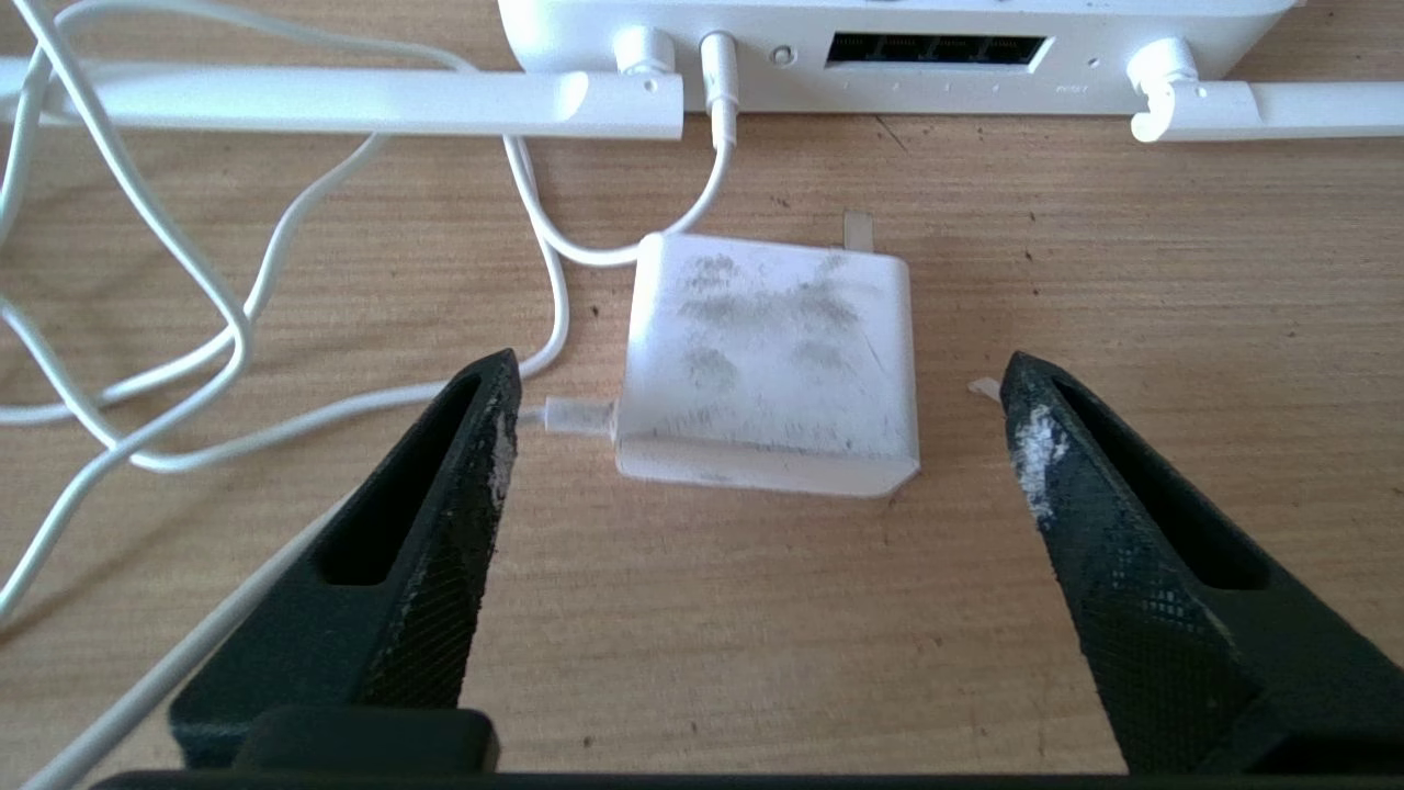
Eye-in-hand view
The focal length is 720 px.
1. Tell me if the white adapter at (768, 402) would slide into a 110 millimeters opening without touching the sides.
Yes
